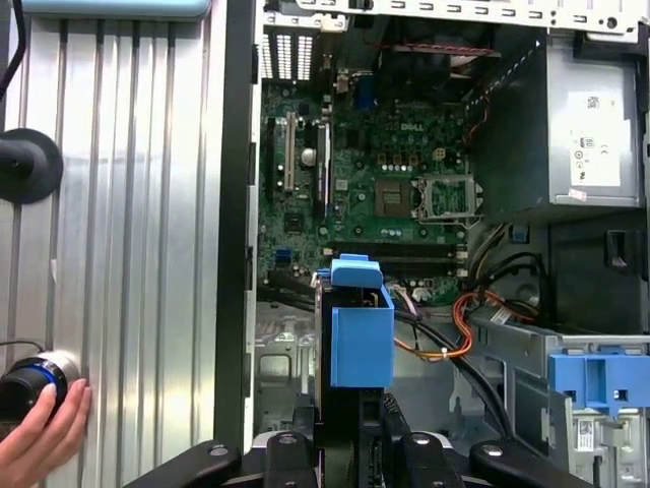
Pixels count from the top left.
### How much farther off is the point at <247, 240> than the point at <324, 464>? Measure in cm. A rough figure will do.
15 cm more distance.

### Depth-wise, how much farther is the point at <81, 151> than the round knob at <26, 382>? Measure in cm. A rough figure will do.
6 cm more distance.

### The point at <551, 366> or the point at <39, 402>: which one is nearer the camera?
Closer: the point at <551, 366>

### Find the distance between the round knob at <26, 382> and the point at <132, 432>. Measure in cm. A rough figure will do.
Roughly 12 cm in a straight line.

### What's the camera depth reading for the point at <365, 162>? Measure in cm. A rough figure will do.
About 45 cm from the camera.

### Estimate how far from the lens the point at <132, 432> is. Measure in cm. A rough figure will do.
44 cm from the camera.

